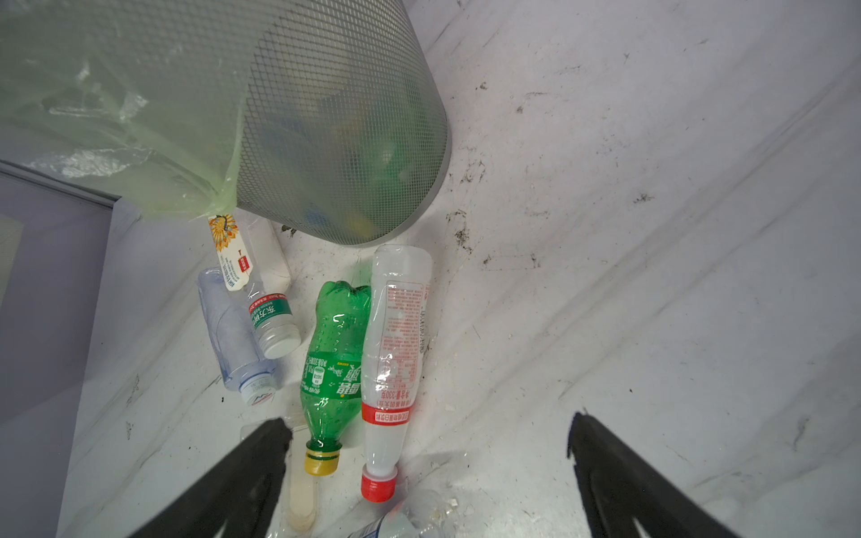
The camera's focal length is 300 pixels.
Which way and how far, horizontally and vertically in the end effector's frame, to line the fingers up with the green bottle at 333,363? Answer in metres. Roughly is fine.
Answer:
You'd move 0.09 metres left and 0.11 metres down.
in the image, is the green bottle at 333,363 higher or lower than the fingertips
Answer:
The green bottle at 333,363 is higher in the image.
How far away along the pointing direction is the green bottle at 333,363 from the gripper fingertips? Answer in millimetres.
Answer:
Around 144 millimetres to go.
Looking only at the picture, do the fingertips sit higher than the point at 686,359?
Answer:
No.
